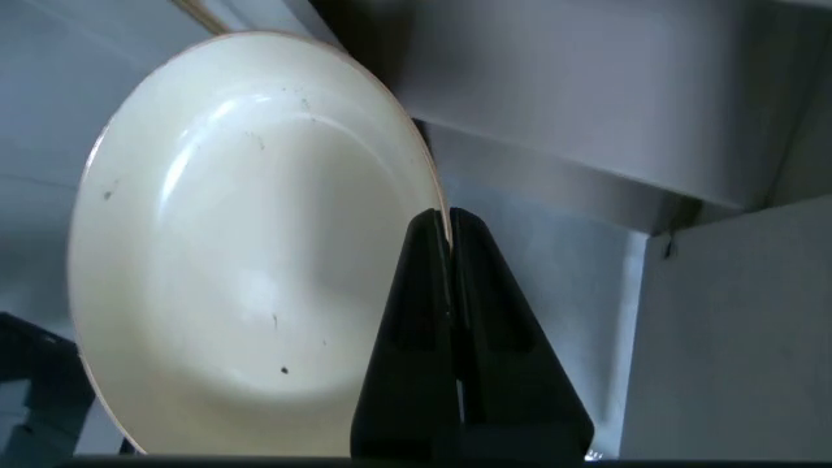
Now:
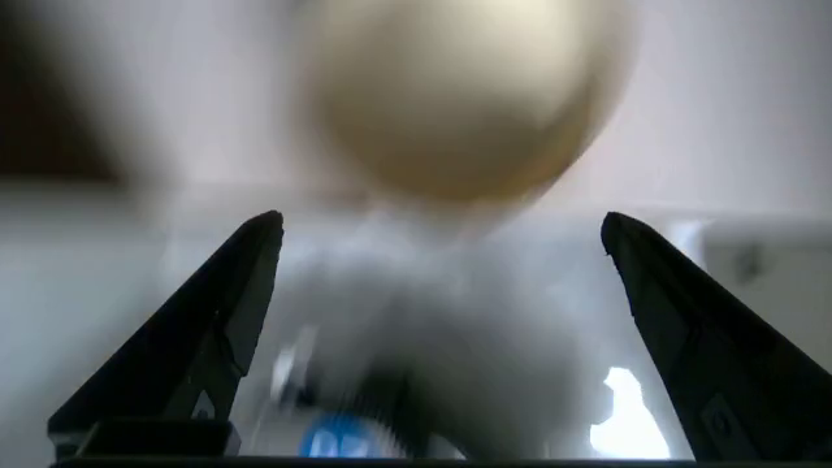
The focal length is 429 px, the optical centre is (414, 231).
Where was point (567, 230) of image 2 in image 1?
[560, 220]
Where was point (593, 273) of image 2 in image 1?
[570, 254]
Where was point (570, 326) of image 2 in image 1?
[544, 287]
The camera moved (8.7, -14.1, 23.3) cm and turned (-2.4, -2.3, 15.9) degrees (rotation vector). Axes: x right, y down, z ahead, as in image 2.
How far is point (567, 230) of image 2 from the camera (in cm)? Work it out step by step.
Same point in image 1: (560, 220)
Lens distortion: small
Without the rotation = (560, 220) rotated by (2.4, 2.3, -15.9) degrees = (569, 159)
Shift in y = 159 − 230 = -71 px
Pixels from centre = 159 − 231 = -72 px
Depth = (focal length × move down − pixels from centre × move ahead) / shift = (429 × (-14.1) − (-72) × 23.3) / (-71) = (-6048.9 − (-1677.6)) / (-71) = -4371.3 / (-71) = 61.6 cm
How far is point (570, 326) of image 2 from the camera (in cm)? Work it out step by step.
Same point in image 1: (544, 287)
Lens distortion: small
Without the rotation = (544, 287) rotated by (2.4, 2.3, -15.9) degrees = (571, 229)
Shift in y = 229 − 326 = -97 px
Pixels from centre = 229 − 231 = -2 px
Depth = (focal length × move down − pixels from centre × move ahead) / shift = (429 × (-14.1) − (-2) × 23.3) / (-97) = (-6048.9 − (-46.6)) / (-97) = -6002.3 / (-97) = 61.9 cm
